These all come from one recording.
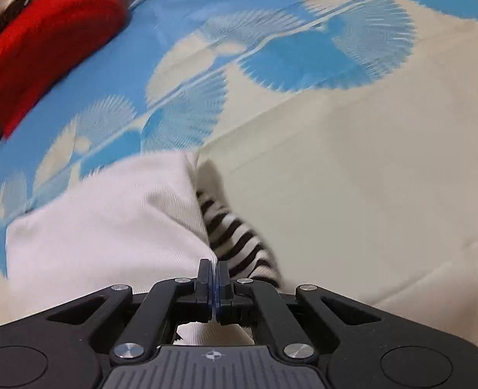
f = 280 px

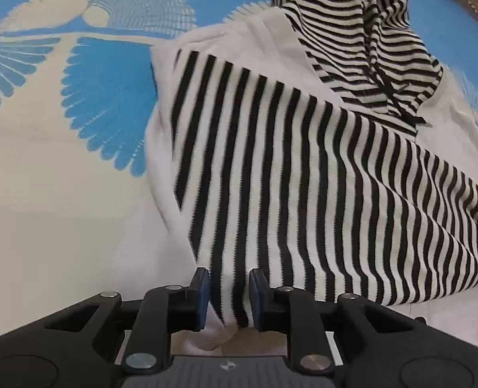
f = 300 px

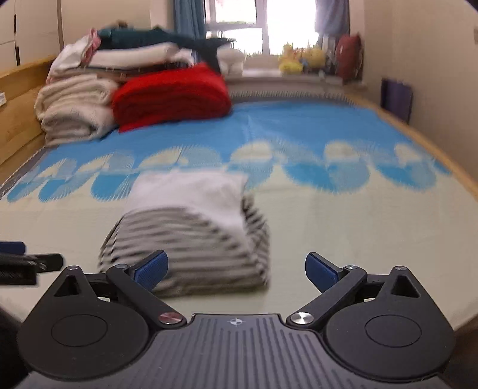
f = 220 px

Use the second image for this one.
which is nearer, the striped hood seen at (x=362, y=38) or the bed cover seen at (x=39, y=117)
the bed cover

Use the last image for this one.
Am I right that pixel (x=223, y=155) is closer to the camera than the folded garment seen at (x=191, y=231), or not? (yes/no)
no

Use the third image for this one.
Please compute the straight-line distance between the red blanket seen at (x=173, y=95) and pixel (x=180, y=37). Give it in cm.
around 37.7 cm

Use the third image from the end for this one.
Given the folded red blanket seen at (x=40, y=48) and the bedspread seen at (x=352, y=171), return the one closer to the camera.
the bedspread

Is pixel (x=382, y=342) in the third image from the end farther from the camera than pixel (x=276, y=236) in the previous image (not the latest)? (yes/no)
no

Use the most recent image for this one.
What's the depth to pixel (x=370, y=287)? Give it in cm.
around 7.8 cm

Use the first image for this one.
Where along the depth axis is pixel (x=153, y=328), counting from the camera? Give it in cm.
around 6.4 cm

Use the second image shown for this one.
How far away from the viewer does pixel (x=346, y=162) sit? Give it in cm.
around 24.7 cm

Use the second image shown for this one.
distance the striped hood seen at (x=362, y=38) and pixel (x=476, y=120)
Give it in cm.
around 28.1 cm

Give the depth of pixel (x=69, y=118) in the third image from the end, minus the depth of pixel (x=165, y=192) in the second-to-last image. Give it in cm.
34.5 cm

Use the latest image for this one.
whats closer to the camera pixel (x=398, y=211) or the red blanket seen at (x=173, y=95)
pixel (x=398, y=211)

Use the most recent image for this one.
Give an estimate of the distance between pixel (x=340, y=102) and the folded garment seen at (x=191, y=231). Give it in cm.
around 128.3 cm

